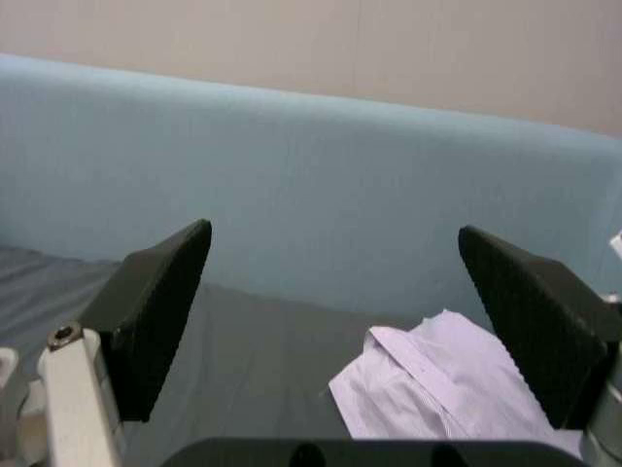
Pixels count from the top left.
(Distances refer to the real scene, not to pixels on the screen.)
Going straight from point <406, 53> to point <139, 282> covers 621mm.
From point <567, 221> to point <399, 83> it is 322mm.
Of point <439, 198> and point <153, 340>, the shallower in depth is point <153, 340>.
